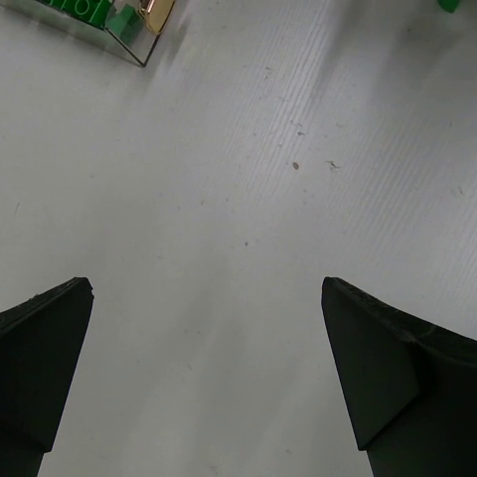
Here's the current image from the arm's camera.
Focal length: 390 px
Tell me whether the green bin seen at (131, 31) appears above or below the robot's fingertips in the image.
above
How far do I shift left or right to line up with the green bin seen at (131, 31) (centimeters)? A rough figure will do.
6 cm left
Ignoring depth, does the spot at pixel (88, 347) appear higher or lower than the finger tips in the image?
lower
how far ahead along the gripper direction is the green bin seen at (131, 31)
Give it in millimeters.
229 mm
